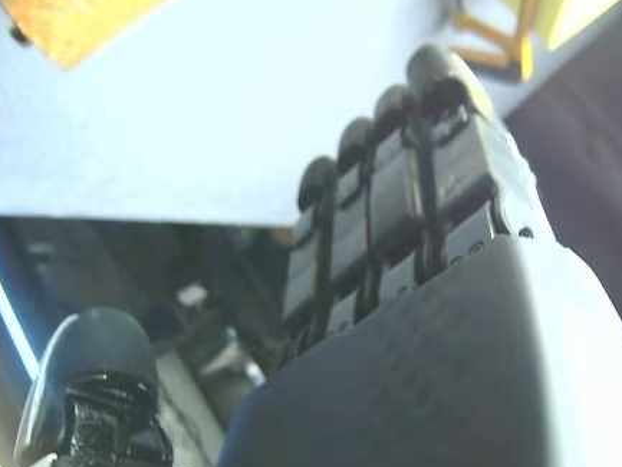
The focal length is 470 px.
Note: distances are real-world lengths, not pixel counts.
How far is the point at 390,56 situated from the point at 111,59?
27.1 cm

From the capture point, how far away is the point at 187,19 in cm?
29.1

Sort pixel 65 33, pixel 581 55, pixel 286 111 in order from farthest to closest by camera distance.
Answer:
pixel 581 55
pixel 286 111
pixel 65 33

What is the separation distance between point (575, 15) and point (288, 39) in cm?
22.8

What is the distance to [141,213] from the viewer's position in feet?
1.429

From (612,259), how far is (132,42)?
947 mm

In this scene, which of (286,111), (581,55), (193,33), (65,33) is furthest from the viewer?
(581,55)

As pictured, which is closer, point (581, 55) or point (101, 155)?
point (101, 155)

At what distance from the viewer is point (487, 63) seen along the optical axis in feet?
1.508

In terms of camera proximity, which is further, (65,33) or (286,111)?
(286,111)

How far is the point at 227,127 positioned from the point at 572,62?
2.578 feet

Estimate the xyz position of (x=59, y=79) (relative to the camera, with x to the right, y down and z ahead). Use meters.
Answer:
(-0.140, -0.086, 0.276)

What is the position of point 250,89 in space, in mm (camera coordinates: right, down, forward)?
(-47, -114, 381)

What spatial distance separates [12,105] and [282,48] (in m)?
0.182

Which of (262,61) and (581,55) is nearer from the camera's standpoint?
(262,61)

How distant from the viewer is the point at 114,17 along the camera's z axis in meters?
0.154

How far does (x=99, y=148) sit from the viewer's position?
33.9 centimetres

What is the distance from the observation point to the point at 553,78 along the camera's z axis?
92.0 cm

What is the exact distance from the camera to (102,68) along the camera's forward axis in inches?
11.23

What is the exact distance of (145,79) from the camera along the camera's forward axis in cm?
31.2

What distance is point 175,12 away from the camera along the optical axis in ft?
0.927

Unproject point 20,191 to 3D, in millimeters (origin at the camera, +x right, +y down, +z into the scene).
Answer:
(-193, -28, 330)

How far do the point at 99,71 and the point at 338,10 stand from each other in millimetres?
180
